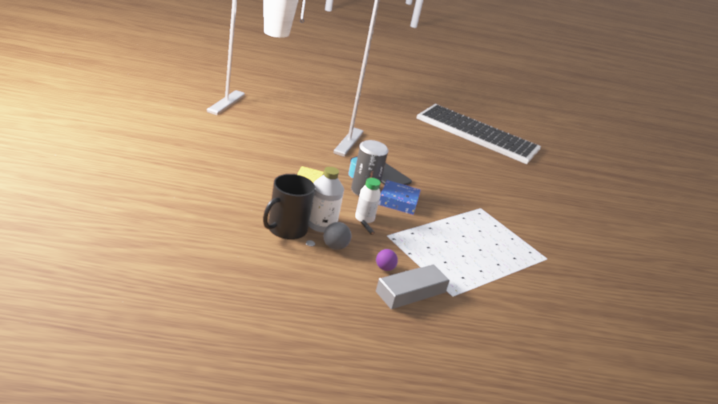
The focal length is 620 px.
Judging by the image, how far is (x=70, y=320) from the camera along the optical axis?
38.41 inches

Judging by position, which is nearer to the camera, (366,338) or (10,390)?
(10,390)

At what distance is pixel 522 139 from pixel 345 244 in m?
0.85

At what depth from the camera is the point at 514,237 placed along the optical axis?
142.4 centimetres

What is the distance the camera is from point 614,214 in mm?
1609

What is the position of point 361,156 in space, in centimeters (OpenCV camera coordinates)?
(0.6, -10.2, 139.6)

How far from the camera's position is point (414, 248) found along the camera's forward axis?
4.305 ft

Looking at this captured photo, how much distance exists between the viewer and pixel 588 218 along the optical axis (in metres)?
1.57

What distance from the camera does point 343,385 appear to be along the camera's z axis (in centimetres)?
96.7

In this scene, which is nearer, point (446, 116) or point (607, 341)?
point (607, 341)

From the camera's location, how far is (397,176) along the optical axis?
1544 millimetres

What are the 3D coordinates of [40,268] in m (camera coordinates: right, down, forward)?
(-0.543, 0.114, 1.057)

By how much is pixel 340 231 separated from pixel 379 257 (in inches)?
3.63

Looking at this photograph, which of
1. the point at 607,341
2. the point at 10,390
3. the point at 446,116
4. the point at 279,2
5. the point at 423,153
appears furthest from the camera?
the point at 446,116

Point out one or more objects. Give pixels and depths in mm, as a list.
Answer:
- keyboard (480, 133): 1842 mm
- box (399, 197): 1421 mm
- bottle (369, 200): 1331 mm
- ball (337, 236): 1223 mm

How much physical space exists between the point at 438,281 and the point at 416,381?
23.0 centimetres

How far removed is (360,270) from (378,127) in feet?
2.19

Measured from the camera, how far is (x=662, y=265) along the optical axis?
144.2 cm
